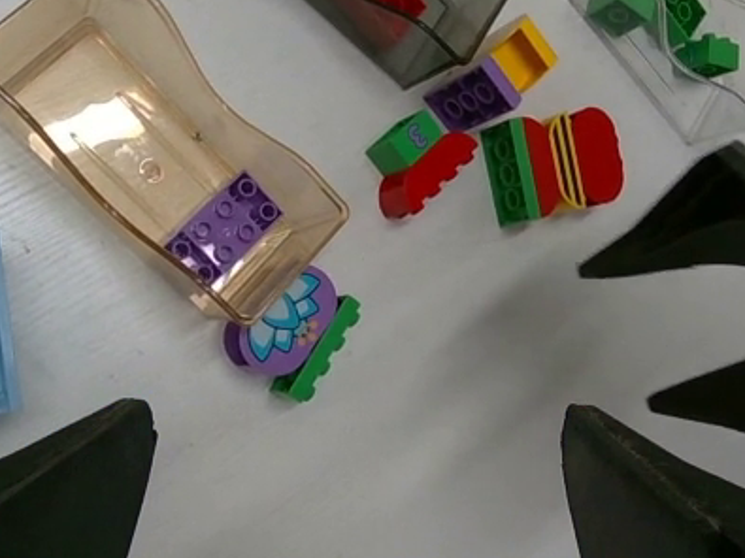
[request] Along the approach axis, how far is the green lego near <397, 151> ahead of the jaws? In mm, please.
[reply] 265
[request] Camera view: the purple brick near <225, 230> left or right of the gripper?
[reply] left
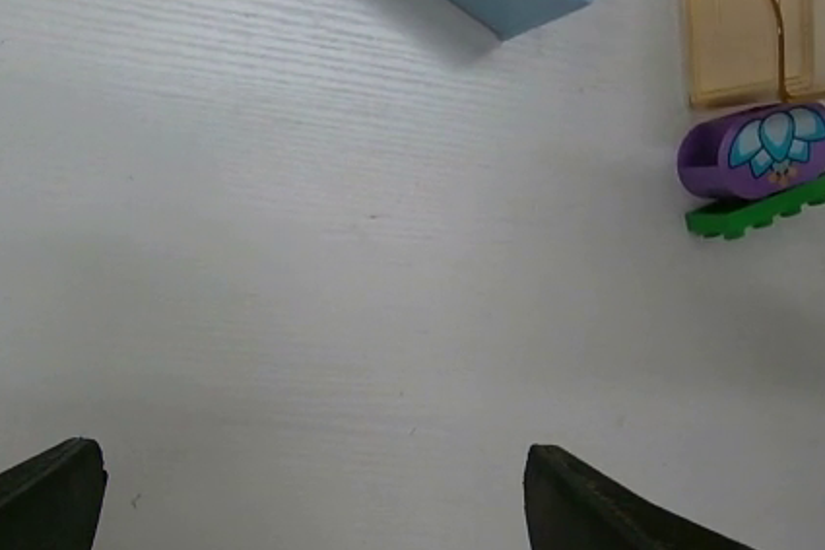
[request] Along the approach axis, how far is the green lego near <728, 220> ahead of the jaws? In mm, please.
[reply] 204
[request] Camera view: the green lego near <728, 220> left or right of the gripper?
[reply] right
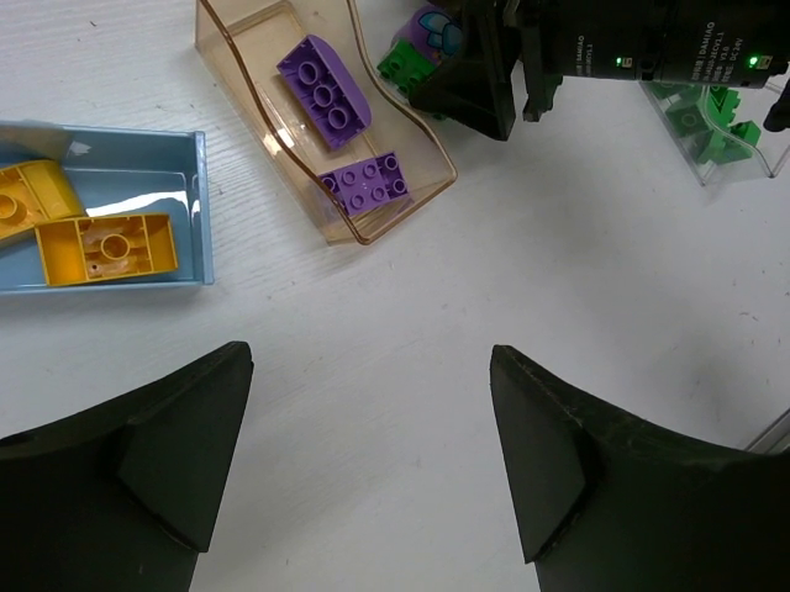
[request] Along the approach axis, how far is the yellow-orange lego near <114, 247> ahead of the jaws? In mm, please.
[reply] 99
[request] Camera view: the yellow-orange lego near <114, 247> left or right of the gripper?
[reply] left
